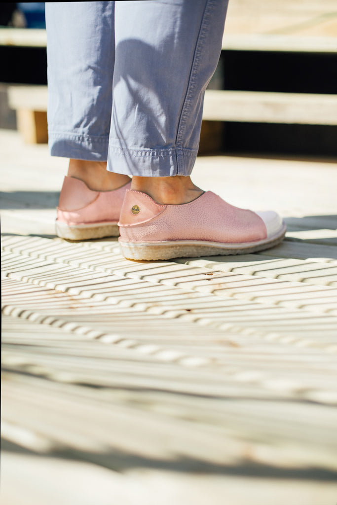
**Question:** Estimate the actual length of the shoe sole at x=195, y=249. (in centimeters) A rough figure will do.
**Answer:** 26cm

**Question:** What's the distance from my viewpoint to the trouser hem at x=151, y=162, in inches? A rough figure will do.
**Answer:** 46in

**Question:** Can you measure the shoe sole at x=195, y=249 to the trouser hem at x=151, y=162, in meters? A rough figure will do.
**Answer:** 0.17m

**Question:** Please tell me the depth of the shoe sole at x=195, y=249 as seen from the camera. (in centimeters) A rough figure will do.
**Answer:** 126cm

